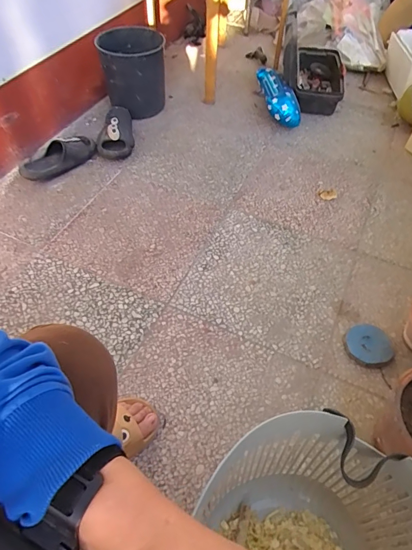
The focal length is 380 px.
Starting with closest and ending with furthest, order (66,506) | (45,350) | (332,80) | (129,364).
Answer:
(66,506), (45,350), (129,364), (332,80)

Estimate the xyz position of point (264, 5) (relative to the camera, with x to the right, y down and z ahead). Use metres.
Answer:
(0.371, -1.713, 2.416)

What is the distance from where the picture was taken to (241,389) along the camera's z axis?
84.8cm

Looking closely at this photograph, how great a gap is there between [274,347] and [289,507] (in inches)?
13.17

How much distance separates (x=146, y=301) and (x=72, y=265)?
0.242 m

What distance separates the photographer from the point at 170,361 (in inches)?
34.89

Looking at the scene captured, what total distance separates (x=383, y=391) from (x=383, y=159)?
92.2 centimetres

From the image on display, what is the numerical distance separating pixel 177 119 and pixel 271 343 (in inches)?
39.84

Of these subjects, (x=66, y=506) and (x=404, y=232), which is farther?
(x=404, y=232)

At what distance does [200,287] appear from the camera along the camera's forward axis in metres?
1.031

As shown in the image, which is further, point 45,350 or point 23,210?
point 23,210

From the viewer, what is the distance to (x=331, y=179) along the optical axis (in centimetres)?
132.3

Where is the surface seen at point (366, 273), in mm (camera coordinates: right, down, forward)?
(450, -5, 1066)

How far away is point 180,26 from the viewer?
2022 mm

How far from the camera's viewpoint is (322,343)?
92.5cm

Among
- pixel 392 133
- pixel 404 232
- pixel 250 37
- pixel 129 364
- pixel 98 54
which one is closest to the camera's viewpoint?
pixel 129 364

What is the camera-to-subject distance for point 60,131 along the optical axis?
1.395 meters

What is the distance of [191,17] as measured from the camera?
2024 mm

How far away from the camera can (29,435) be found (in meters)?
0.258

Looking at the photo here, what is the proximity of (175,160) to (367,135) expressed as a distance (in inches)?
31.00

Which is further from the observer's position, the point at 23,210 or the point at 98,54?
the point at 98,54

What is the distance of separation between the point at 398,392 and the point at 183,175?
929mm

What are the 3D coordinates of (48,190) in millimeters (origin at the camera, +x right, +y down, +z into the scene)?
(-513, -275, 1240)
